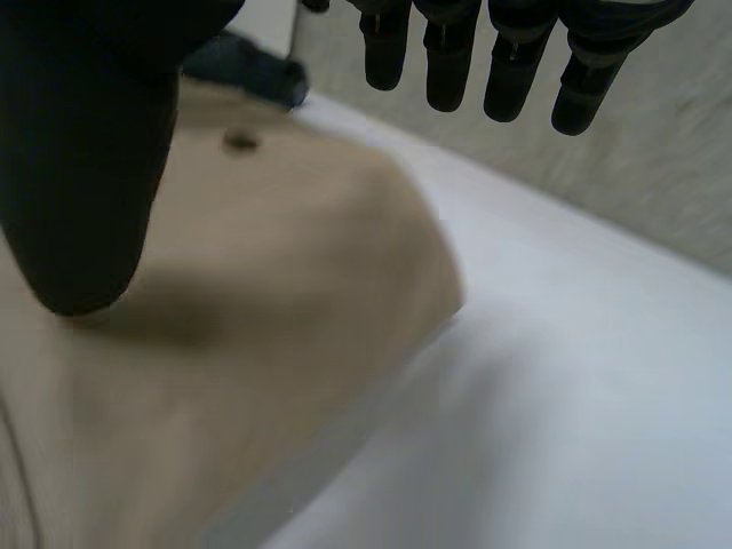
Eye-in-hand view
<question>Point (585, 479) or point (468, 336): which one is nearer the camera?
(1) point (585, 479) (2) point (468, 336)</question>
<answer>1</answer>
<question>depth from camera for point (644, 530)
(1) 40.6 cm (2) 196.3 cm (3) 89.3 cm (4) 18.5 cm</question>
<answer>4</answer>
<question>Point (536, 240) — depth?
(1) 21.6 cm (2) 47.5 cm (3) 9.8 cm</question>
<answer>2</answer>
